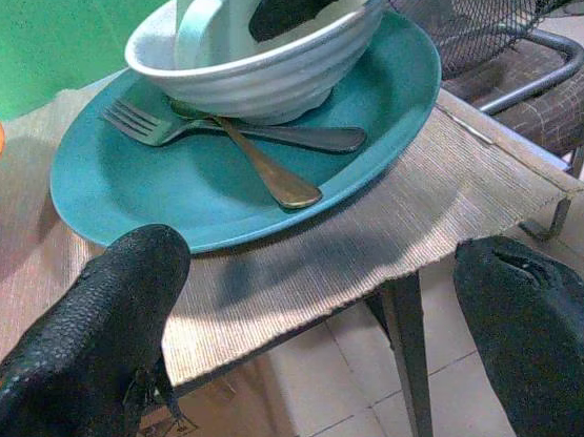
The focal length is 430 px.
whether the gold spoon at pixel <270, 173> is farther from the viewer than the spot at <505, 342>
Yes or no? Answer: yes
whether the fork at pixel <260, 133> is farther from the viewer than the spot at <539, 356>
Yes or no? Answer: yes
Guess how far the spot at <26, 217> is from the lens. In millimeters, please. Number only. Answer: 258
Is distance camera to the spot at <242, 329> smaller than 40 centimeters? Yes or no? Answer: yes
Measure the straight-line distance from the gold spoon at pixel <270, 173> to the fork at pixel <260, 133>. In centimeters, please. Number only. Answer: 4.8
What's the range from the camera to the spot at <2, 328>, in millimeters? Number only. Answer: 206
